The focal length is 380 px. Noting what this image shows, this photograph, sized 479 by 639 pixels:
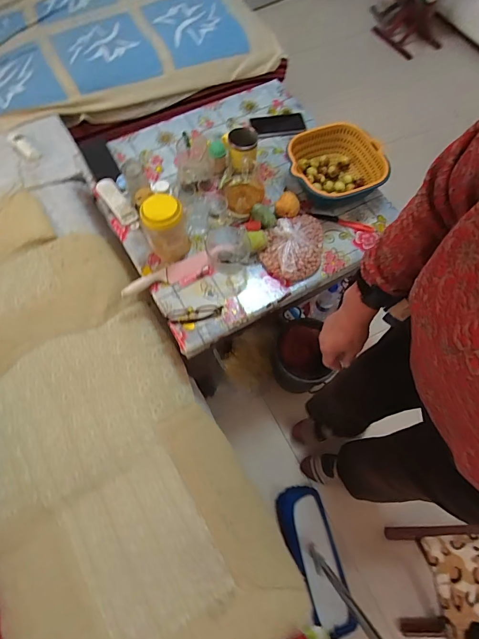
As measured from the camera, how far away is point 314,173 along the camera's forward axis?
1.046 m

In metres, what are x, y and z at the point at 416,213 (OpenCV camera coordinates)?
(0.214, -0.129, 0.460)

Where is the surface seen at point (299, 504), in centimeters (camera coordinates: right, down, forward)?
(19.1, 58.7, 120.8)

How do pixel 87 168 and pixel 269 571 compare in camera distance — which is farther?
pixel 87 168

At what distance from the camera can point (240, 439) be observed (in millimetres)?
1298

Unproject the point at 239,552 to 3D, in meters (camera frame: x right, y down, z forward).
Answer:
(0.000, 0.488, 0.794)

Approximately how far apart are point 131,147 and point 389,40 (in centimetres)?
203.0

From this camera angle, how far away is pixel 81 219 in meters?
1.121

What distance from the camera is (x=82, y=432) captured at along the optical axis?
835 millimetres

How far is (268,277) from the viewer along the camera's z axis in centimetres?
95.6

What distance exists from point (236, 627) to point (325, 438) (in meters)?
0.611

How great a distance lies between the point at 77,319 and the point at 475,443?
91.3cm

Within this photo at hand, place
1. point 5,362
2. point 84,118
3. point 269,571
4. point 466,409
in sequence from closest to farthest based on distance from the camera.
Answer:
point 466,409 → point 269,571 → point 5,362 → point 84,118

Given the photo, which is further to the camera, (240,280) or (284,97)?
(284,97)

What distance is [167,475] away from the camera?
84.2cm

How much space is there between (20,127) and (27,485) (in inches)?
43.89

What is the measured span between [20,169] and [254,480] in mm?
1237

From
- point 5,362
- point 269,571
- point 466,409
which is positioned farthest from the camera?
point 5,362

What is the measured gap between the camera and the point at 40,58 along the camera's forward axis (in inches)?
51.14

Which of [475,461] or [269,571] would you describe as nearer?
[475,461]

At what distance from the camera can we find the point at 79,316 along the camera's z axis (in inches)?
38.73

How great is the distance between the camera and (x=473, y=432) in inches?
12.22

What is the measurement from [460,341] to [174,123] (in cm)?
110.4
